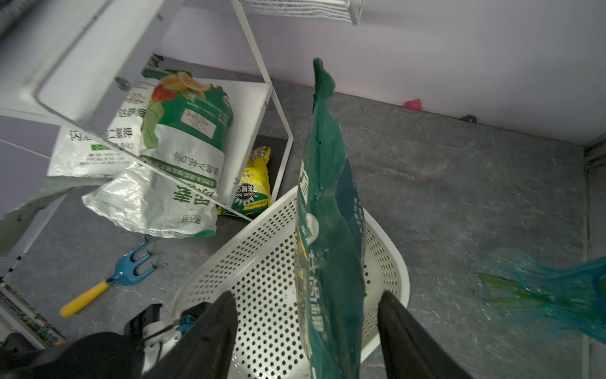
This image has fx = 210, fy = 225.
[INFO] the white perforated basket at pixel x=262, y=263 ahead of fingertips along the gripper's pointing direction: 25.0 centimeters.
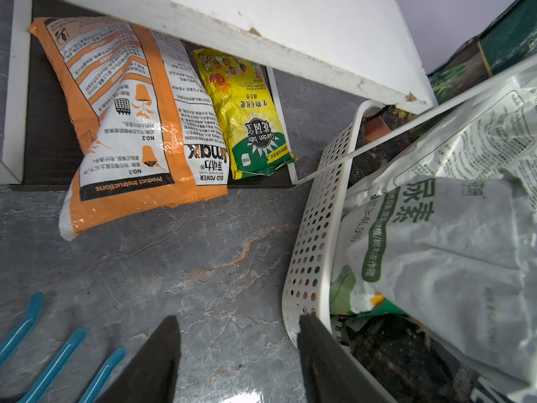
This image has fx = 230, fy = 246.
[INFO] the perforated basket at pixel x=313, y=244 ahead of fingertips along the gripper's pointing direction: 13.0 centimeters.
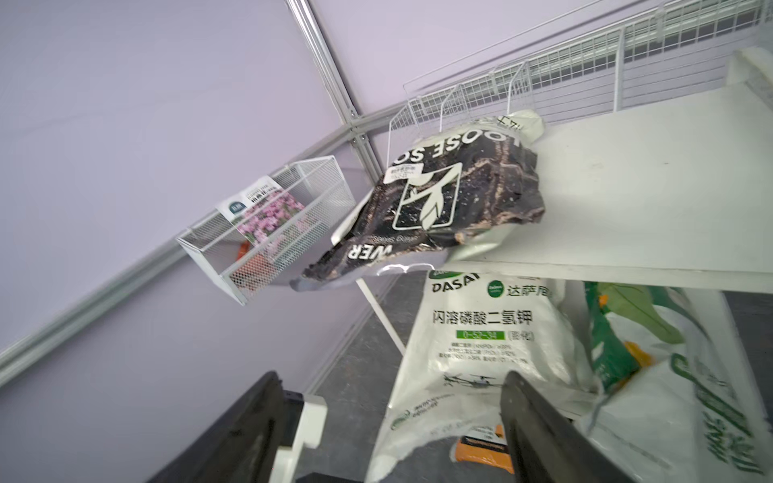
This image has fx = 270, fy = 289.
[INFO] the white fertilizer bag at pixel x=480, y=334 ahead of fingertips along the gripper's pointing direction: 14.8 centimeters.
